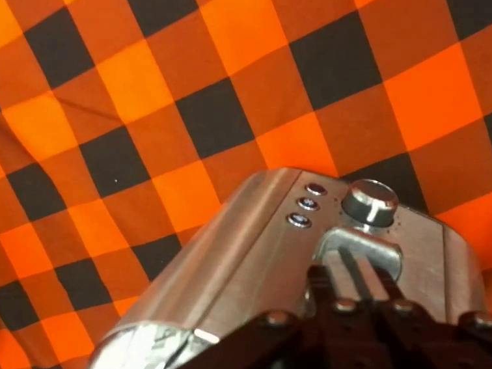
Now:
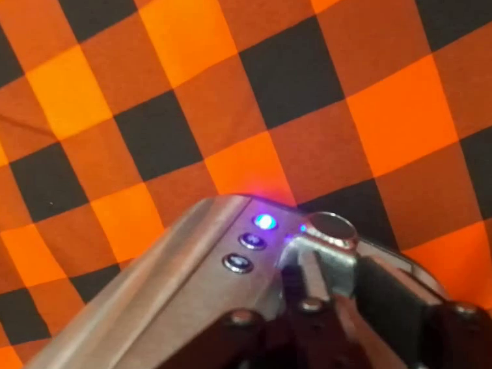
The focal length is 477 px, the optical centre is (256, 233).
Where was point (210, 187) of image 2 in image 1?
[261, 162]
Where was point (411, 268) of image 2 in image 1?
[442, 230]
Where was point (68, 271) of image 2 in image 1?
[130, 241]
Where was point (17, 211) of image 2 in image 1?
[85, 188]
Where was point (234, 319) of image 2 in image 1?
on the gripper
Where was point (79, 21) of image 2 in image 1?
[145, 18]
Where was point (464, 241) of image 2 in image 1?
[488, 205]
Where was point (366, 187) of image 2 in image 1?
[400, 160]
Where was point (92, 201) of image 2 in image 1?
[154, 177]
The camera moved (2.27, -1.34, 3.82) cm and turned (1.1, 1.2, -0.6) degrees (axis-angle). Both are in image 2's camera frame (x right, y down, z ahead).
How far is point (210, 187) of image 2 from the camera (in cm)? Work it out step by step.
In image 1: (261, 162)
Lens distortion: small
Corrected for the turn = (261, 162) rotated by (-1.1, -1.2, 0.6) degrees = (252, 171)
Disparity in x = 252 - 210 = 42 px
Pixels from centre = 252 - 256 = -4 px
Depth = (focal length * move right - pixels from centre * move ahead) / disparity = (477 * 2.27 - (-4) * 3.82) / 42 = (1082.79 - (-15.28)) / 42 = 1098.07 / 42 = 26.1 cm
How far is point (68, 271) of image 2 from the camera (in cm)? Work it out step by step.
In image 1: (130, 241)
Lens distortion: small
Corrected for the turn = (130, 241) rotated by (-1.1, -1.2, 0.6) degrees = (119, 249)
Disparity in x = 119 - 68 = 51 px
Pixels from centre = 119 - 256 = -137 px
Depth = (focal length * move right - pixels from centre * move ahead) / disparity = (477 * 2.27 - (-137) * 3.82) / 51 = (1082.79 - (-523.34)) / 51 = 1606.13 / 51 = 31.5 cm
